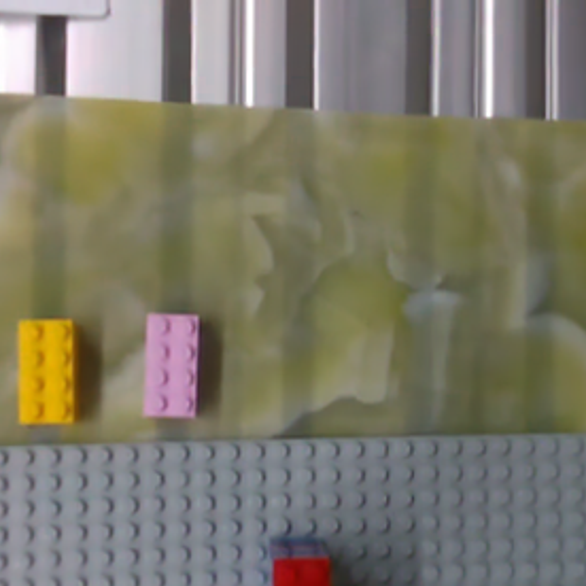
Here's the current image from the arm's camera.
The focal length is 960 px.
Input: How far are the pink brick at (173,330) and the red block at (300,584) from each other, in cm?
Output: Approx. 8.7 cm.
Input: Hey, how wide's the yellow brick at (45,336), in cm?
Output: Approx. 1.6 cm.
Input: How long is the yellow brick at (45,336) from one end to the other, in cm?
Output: Approx. 3.1 cm.
